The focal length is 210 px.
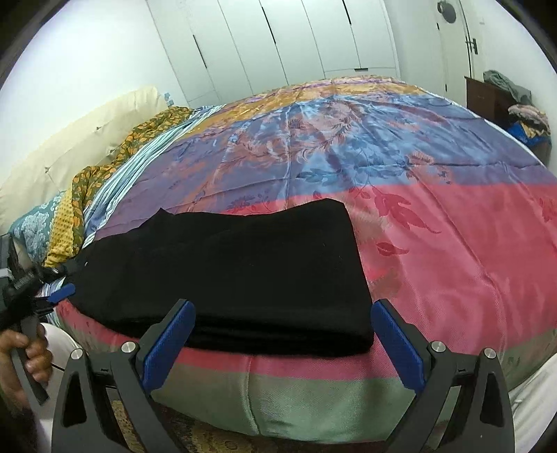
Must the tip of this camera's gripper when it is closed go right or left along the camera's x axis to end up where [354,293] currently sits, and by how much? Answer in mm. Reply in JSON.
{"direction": "right", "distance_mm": 56}

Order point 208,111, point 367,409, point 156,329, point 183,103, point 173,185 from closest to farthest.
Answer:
point 156,329
point 367,409
point 173,185
point 208,111
point 183,103

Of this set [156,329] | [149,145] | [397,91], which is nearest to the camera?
[156,329]

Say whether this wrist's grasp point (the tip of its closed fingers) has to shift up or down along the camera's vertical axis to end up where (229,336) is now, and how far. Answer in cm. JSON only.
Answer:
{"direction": "down", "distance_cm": 4.1}

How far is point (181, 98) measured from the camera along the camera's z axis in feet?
6.061

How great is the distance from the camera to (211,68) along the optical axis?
5.460 feet

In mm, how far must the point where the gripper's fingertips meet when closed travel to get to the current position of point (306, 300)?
39

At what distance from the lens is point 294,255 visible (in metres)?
0.201

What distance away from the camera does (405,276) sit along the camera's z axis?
0.531 feet

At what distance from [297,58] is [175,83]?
53.44 inches

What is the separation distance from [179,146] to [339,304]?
944 millimetres

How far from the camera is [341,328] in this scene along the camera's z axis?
0.133 metres

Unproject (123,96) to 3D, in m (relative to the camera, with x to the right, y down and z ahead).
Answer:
(-1.166, -1.064, 0.982)

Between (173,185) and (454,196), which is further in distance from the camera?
(173,185)

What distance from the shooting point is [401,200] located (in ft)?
0.777

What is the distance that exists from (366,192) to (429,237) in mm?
112

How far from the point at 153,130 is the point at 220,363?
1396 mm

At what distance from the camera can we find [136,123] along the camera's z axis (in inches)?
43.43

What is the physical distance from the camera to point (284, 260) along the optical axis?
0.200m

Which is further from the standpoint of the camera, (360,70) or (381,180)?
(360,70)

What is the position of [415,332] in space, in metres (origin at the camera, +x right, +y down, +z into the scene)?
(0.059, 0.041, 0.074)

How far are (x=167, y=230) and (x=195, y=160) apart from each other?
0.369 metres

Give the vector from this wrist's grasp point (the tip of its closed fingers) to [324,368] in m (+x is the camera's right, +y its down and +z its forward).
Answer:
(0.030, 0.054, 0.000)

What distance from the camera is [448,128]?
1.095 ft

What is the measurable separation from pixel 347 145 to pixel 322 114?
262mm

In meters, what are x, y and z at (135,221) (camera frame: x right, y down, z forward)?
(-0.358, -0.045, 0.441)
